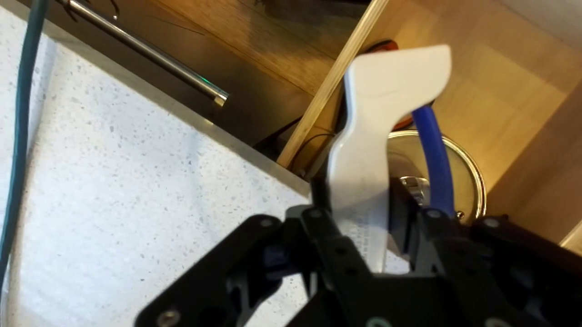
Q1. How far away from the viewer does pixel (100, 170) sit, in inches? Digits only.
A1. 11.0

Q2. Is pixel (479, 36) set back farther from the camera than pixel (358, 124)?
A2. Yes

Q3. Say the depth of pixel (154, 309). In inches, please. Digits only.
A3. 3.2

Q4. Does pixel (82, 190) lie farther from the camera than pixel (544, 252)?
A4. Yes

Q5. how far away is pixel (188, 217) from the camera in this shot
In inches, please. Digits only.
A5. 10.9

